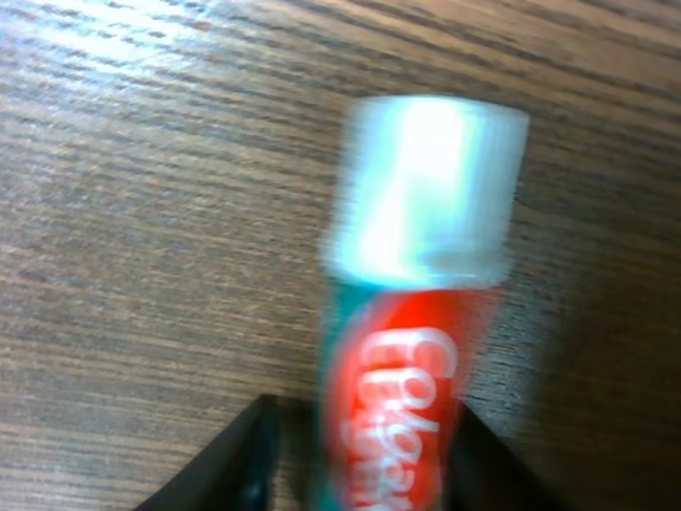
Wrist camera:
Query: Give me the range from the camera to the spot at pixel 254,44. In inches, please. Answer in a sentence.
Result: The spot at pixel 254,44 appears at a camera distance of 2.8 in.
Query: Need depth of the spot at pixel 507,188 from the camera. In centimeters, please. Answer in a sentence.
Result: The distance between the lens and the spot at pixel 507,188 is 7.9 cm.
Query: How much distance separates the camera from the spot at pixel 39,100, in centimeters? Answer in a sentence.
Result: Looking through the camera, the spot at pixel 39,100 is about 7.4 cm away.
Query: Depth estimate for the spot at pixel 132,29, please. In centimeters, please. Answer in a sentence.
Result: Seen from the camera, the spot at pixel 132,29 lies at a depth of 7.0 cm.
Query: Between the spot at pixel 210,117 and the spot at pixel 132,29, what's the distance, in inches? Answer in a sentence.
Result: The distance separating the spot at pixel 210,117 and the spot at pixel 132,29 is roughly 0.6 in.
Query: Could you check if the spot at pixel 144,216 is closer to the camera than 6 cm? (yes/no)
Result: No
